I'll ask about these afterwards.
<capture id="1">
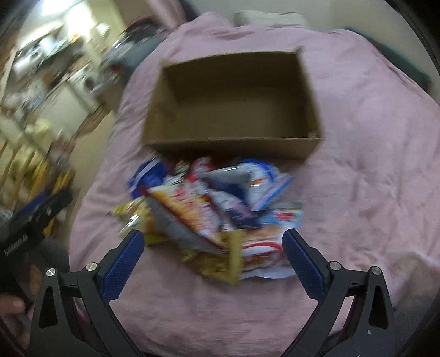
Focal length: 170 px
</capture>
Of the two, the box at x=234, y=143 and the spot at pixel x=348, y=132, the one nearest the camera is the box at x=234, y=143.
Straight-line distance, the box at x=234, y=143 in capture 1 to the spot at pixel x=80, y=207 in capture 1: 36.5 cm.
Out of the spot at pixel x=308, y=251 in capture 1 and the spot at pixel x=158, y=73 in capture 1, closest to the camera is the spot at pixel x=308, y=251 in capture 1.
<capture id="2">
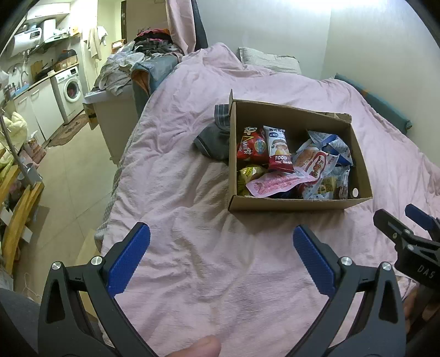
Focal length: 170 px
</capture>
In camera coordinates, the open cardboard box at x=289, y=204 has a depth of 24.8 cm.
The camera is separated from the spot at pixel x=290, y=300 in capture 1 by 14.7 cm.
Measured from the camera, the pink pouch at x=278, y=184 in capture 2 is 24.6 cm away.
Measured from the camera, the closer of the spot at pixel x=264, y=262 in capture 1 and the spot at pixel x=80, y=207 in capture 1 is the spot at pixel x=264, y=262 in capture 1.
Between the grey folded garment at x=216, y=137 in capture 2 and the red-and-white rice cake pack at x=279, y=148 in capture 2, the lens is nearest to the red-and-white rice cake pack.
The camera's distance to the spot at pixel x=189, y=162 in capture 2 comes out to 37.5 cm.
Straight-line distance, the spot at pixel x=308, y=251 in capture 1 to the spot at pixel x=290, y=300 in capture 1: 12.9 cm.
